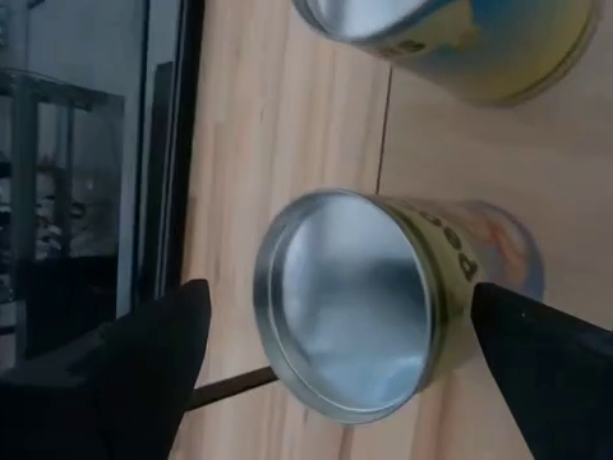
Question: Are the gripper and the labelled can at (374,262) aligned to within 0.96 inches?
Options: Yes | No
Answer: Yes

